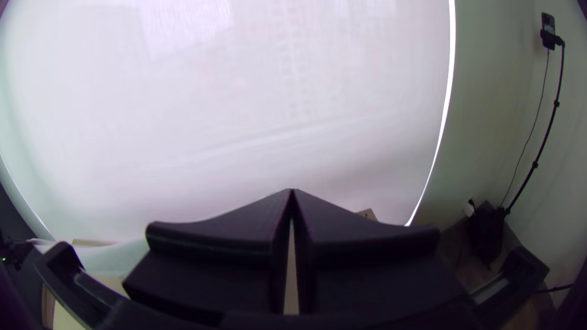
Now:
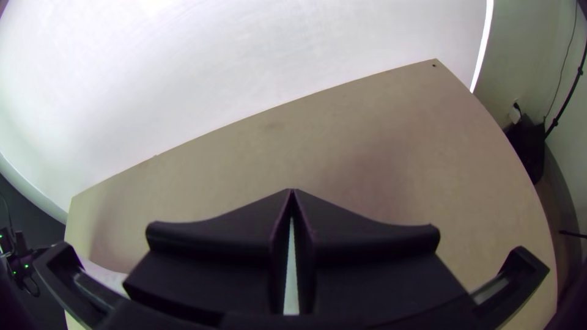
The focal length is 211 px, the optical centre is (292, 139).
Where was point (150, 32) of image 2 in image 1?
[183, 180]
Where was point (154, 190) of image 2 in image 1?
hidden
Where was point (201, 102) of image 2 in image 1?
hidden
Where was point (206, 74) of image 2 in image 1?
[217, 210]
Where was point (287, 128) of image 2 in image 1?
hidden
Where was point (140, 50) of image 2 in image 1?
[173, 187]
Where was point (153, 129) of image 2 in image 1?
hidden
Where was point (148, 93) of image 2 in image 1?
[174, 210]
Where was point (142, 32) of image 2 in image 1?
[177, 177]
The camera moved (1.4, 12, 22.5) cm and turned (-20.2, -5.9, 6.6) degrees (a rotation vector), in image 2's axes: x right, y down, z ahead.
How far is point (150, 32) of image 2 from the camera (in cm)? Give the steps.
Match in image 1: (183, 180)
Lens distortion: too large to triangulate
Depth ≈ 22.9 cm
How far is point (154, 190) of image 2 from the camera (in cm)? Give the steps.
Match in image 1: hidden, so can't triangulate
Depth ≈ 30.8 cm
